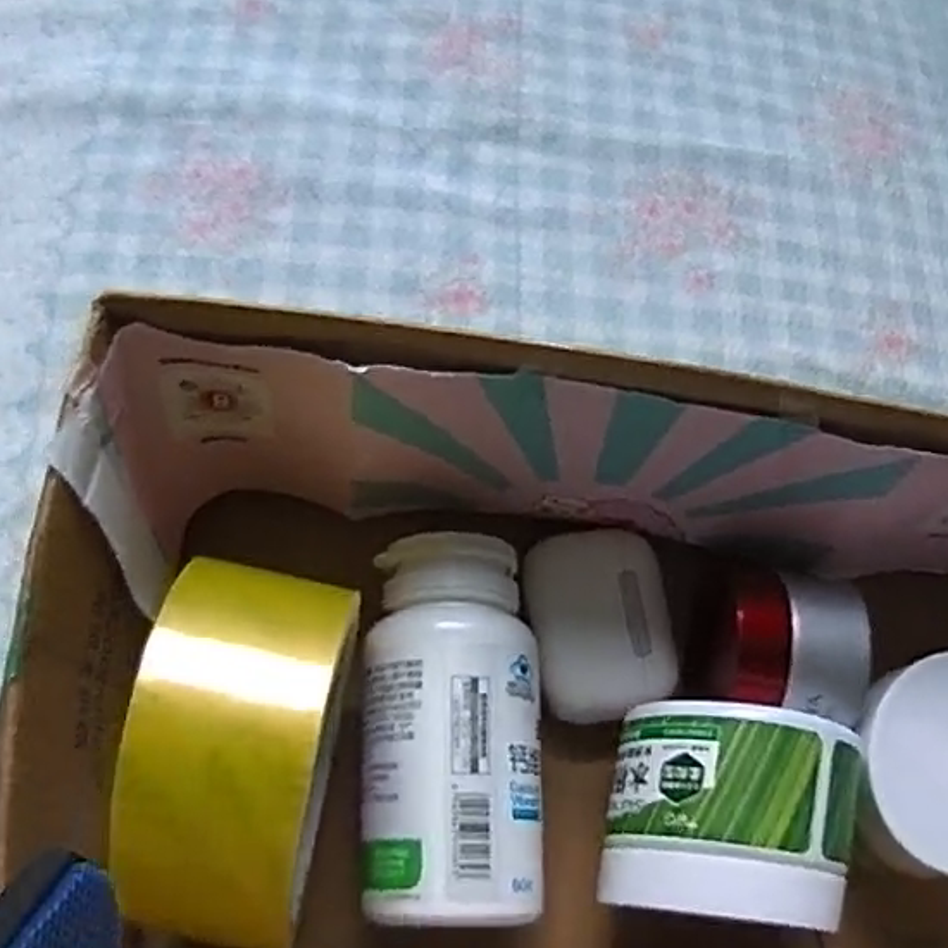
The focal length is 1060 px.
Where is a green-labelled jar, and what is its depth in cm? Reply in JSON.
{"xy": [723, 793], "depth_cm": 26.2}
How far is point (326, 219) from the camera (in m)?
0.357
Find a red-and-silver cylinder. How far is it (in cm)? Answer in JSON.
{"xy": [793, 638], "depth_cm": 29.4}
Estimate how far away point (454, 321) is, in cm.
35.5
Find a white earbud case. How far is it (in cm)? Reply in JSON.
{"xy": [604, 628], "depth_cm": 31.6}
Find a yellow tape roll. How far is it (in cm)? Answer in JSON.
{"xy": [226, 747], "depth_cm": 21.1}
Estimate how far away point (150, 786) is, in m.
0.206
